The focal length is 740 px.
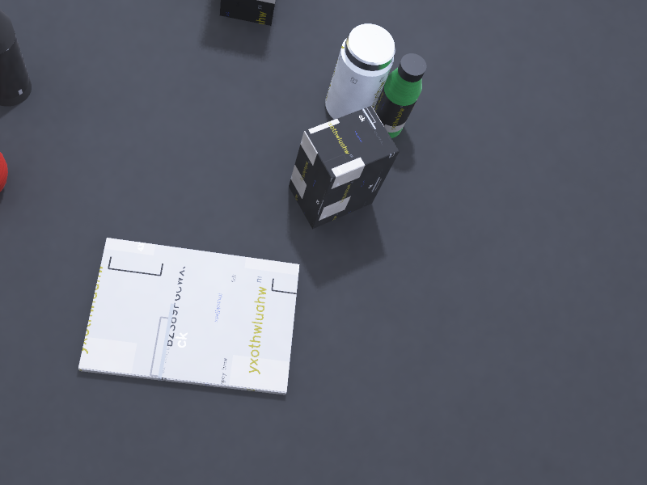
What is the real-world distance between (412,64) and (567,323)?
35.5cm

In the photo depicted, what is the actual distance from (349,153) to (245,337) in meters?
0.225

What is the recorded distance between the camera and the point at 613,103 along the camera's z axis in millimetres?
1021

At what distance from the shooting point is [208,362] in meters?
0.777

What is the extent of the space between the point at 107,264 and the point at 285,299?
19.7 cm

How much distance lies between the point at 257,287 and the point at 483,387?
10.87 inches

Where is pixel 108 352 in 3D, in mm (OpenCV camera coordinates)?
(-222, 114, 763)

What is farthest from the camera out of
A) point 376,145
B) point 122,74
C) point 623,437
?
point 122,74

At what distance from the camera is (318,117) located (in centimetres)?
93.0

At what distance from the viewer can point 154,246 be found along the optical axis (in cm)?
81.6

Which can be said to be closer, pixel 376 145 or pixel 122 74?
pixel 376 145

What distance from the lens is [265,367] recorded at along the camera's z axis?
78.5cm

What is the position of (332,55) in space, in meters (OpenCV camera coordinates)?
(0.012, -0.246, 0.972)

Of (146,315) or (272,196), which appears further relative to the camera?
(272,196)

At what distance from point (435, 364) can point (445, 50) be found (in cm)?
43.8

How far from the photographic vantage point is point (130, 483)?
0.727m

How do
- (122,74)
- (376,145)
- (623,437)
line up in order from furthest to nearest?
1. (122,74)
2. (623,437)
3. (376,145)

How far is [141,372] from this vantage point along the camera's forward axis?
761 millimetres

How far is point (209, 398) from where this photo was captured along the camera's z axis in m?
0.772

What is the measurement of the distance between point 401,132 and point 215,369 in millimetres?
386

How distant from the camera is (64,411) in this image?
2.437ft

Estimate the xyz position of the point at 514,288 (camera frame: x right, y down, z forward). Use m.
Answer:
(0.228, 0.056, 0.883)
